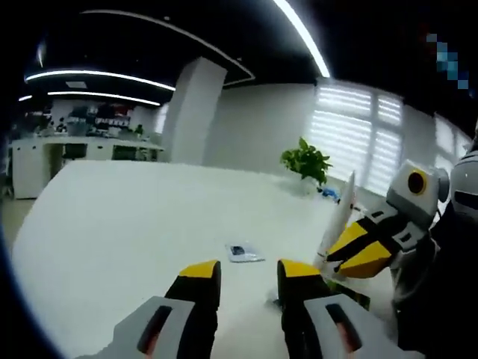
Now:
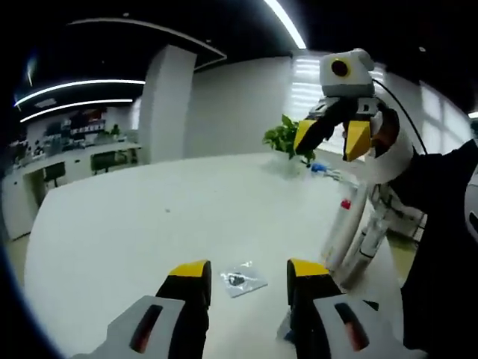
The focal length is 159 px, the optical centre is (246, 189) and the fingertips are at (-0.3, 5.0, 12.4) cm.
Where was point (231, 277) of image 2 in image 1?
[233, 248]
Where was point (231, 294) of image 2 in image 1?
[233, 259]
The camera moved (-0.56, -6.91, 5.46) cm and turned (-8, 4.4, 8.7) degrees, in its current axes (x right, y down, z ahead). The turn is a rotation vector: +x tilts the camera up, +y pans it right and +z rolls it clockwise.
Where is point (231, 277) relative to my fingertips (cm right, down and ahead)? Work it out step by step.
Same point in image 1: (233, 248)
Lens distortion: too large to triangulate
Depth ≈ 22.6 cm
Right of the camera ≈ -2.4 cm
Down from the camera ≈ 14.2 cm
From the fingertips = (right, down, depth) - fingertips = (-2.4, 14.2, 22.6) - (-0.3, 5.0, 12.4) = (-2.1, 9.2, 10.2) cm
Is that point where the fingertips would close? no
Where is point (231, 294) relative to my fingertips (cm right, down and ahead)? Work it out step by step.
Same point in image 1: (233, 259)
Lens distortion: too large to triangulate
Depth ≈ 19.5 cm
Right of the camera ≈ -2.1 cm
Down from the camera ≈ 15.3 cm
From the fingertips = (right, down, depth) - fingertips = (-2.1, 15.3, 19.5) - (-0.3, 5.0, 12.4) = (-1.8, 10.3, 7.1) cm
Is that point where the fingertips would close? no
